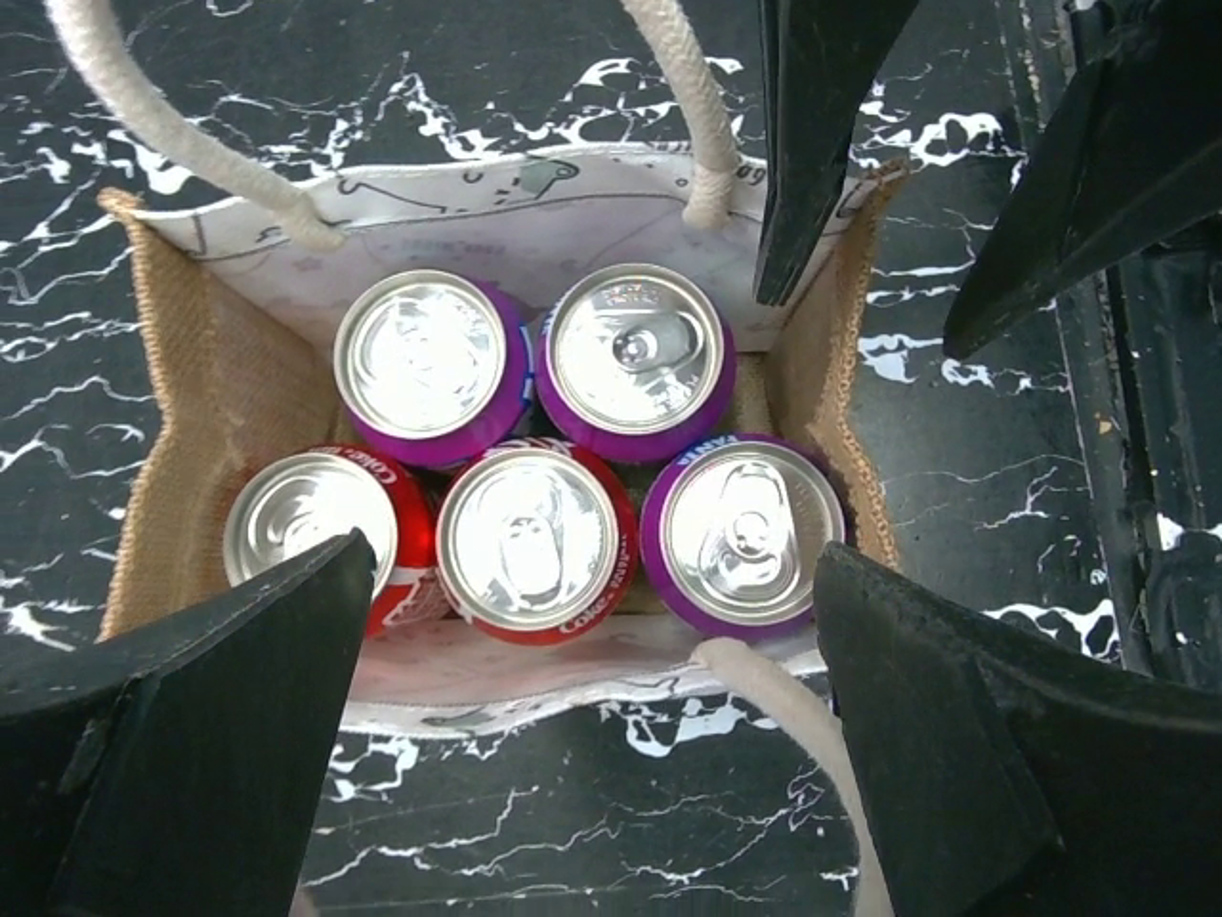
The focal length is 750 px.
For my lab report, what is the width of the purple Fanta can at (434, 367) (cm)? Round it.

Close to 6 cm.

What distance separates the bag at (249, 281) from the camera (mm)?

Approximately 235 mm.

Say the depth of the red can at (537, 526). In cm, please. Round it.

It's about 22 cm away.

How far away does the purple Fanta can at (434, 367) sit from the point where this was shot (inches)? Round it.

I'd say 9 in.

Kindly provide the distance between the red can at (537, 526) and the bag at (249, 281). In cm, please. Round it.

My estimate is 12 cm.

